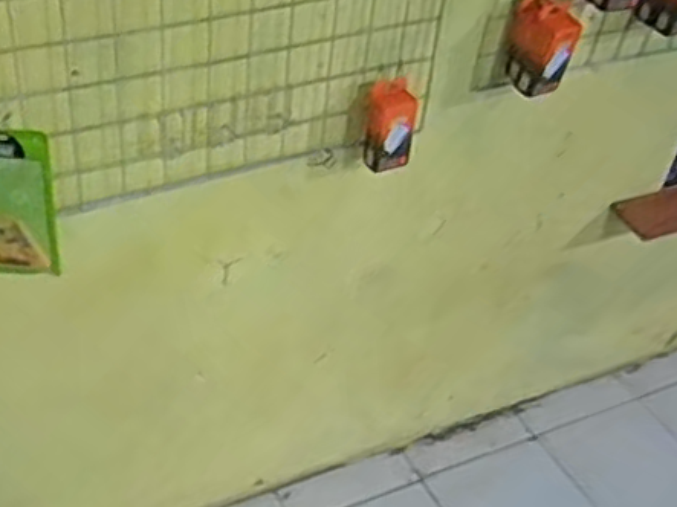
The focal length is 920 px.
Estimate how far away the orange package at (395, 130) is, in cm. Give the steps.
Endpoints: (393, 77), (389, 170)
Real size ≈ 12.9 cm
Size in the image = √((393 - 389)² + (170 - 77)²) = 93 px
Distance = focal length · real size / size in the image = 920 · 12.9 / 93 = 127.6 cm
